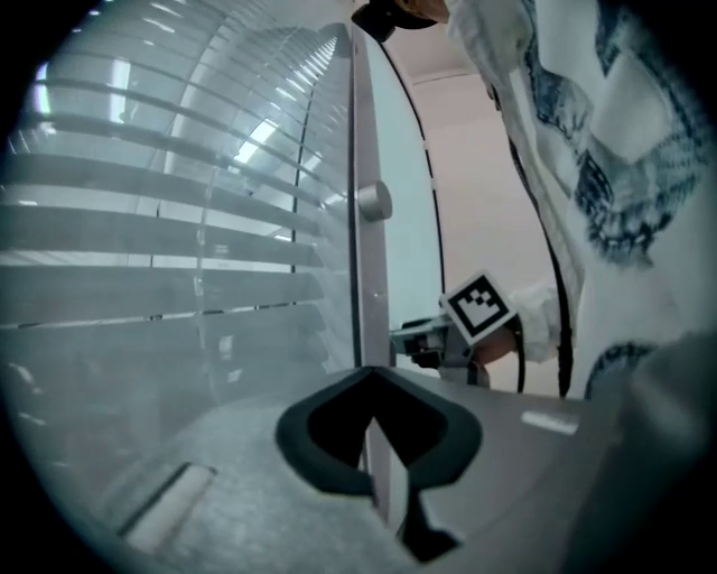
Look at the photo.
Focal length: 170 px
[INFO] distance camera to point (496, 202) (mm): 701
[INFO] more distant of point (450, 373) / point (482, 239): point (482, 239)
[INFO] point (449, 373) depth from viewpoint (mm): 201
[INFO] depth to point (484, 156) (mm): 716
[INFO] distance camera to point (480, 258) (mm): 727
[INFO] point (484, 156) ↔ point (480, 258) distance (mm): 628
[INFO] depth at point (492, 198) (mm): 710
